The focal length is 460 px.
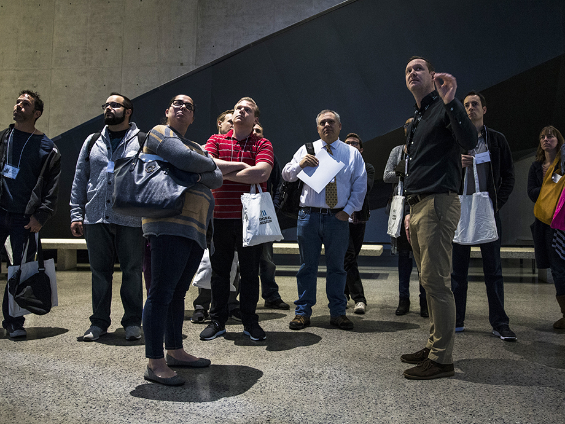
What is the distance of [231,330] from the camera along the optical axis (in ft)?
10.5

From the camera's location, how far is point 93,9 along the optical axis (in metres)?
9.26

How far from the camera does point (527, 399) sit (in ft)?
5.98

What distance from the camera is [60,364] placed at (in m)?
2.41

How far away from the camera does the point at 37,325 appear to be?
340 centimetres

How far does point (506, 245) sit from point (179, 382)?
6900mm

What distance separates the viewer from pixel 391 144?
7041 millimetres

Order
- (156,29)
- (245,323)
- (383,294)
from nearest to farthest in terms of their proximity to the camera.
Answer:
(245,323)
(383,294)
(156,29)

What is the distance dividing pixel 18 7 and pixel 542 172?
10.2 m

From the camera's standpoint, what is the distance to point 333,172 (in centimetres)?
313

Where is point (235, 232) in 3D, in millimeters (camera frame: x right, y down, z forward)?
(-287, 127, 2851)

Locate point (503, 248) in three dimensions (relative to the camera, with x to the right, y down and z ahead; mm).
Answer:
(3012, 498, 6084)

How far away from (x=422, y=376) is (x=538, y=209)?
53.6 inches

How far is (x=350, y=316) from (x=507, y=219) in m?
5.11

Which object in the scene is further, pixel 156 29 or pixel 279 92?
pixel 156 29

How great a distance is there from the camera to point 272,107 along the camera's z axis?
284 inches

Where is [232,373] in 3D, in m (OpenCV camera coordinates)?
(-0.24, 0.78, 2.23)

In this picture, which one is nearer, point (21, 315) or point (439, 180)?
point (439, 180)

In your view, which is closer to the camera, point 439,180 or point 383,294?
point 439,180

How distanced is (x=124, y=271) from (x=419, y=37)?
215 inches

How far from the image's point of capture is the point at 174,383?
6.69ft

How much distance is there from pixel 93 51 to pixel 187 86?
3011mm

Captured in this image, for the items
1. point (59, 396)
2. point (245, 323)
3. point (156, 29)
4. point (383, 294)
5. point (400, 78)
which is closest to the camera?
point (59, 396)
